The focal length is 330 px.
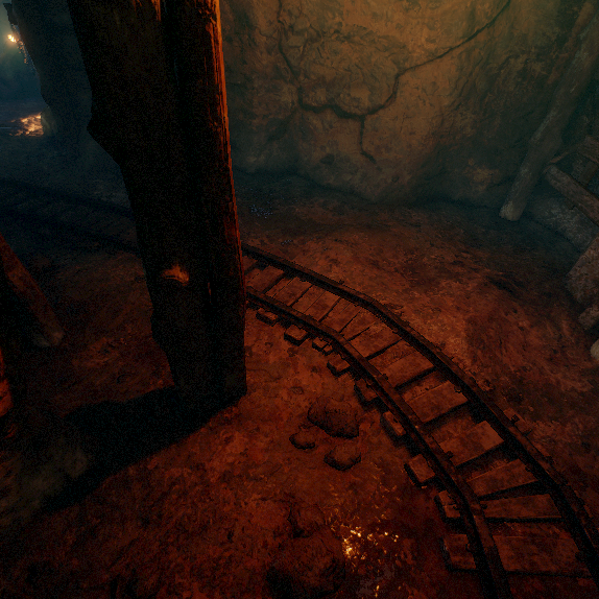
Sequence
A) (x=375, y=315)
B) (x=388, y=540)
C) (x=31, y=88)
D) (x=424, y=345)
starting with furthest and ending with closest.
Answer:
(x=31, y=88), (x=375, y=315), (x=424, y=345), (x=388, y=540)

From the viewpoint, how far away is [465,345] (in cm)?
346

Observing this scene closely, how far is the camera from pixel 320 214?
19.2 ft

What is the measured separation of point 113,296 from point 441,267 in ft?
13.6

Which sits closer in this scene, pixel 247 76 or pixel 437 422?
pixel 437 422

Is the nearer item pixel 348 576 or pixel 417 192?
pixel 348 576

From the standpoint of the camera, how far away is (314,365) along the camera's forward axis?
3265 mm

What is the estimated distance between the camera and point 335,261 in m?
4.43

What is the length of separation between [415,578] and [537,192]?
651 centimetres

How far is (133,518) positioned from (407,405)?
217 cm

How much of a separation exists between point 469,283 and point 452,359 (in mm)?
1298

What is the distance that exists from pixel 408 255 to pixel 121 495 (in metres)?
4.21

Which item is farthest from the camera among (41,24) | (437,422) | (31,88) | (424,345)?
(31,88)

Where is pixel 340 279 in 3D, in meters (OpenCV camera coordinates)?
(0.52, -0.26, 4.19)

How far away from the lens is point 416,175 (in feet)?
19.3

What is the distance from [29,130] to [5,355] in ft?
29.4

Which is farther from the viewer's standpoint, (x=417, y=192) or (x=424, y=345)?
(x=417, y=192)

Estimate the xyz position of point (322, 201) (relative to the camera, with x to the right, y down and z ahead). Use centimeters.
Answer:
(44, -179, 616)

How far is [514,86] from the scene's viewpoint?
17.4 ft

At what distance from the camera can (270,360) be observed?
10.7 feet

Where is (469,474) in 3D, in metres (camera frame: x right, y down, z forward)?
(1.34, 1.38, 2.62)

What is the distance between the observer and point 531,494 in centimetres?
253

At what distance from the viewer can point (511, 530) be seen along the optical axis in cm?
229
